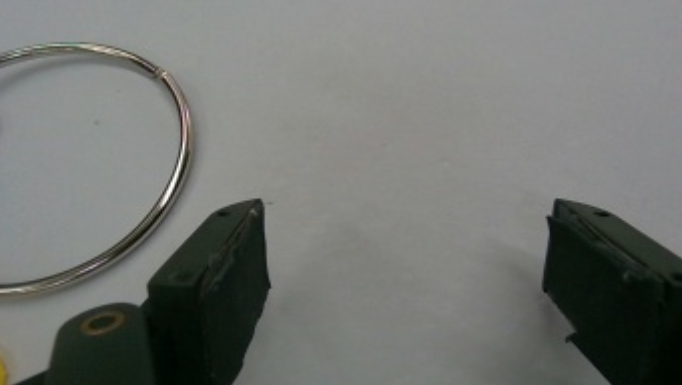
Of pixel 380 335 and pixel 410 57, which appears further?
pixel 410 57

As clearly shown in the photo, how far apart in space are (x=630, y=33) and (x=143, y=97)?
17.1 cm

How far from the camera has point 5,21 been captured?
174 mm

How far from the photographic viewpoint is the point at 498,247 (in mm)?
116

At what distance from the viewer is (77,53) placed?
0.532ft

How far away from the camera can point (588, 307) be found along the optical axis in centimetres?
7.6

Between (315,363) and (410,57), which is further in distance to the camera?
(410,57)

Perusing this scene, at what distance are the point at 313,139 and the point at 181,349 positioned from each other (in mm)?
84

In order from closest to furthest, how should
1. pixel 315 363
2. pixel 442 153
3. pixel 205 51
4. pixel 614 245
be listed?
pixel 614 245
pixel 315 363
pixel 442 153
pixel 205 51

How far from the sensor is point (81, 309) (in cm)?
11.7

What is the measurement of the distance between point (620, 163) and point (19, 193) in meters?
0.181

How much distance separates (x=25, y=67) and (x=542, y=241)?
0.598 ft

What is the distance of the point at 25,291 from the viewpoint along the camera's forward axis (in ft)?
0.389

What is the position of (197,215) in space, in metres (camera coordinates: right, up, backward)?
(-0.041, -0.007, -0.128)

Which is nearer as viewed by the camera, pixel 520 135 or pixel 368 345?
pixel 368 345

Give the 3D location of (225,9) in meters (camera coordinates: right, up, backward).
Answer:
(-0.043, 0.070, -0.169)

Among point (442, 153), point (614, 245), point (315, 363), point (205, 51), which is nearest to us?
point (614, 245)

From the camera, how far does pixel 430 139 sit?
0.135 meters

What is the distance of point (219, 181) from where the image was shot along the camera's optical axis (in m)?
0.133

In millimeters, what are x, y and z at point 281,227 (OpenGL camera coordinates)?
(-16, -10, -124)

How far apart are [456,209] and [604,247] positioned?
0.052 meters

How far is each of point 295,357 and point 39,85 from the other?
13.1 cm

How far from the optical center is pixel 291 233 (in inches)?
4.84
